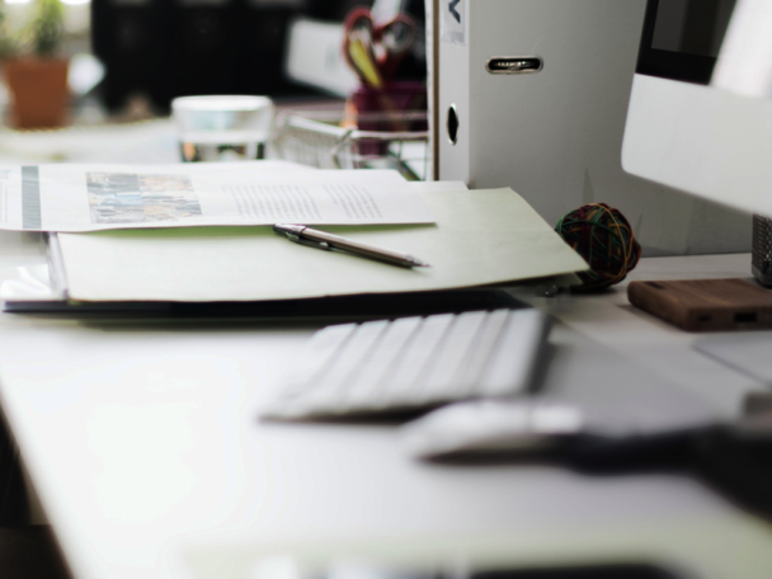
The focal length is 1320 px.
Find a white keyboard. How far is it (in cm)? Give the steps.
Pixel: (413, 363)
Edge pixels: (271, 400), (545, 334)
Span in pixels = √((545 − 271)² + (400 − 334)²) = 282 px
True span ≈ 15.3 cm
Depth = focal length × true span / span in pixels = 1320 × 15.3 / 282 = 71.6 cm
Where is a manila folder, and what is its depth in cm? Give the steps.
Pixel: (316, 271)
Edge pixels: (67, 274), (579, 257)
Span in pixels = √((579 − 67)² + (274 − 257)²) = 512 px
True span ≈ 34.9 cm
Depth = focal length × true span / span in pixels = 1320 × 34.9 / 512 = 90.0 cm
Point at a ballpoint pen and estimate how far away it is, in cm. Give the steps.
Pixel: (346, 245)
Edge pixels: (276, 227), (425, 266)
Span in pixels = √((425 − 276)² + (266 − 227)²) = 154 px
True span ≈ 11.0 cm
Depth = focal length × true span / span in pixels = 1320 × 11.0 / 154 = 94.3 cm
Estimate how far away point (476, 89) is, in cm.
110.4
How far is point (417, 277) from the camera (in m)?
0.87
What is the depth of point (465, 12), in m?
1.11
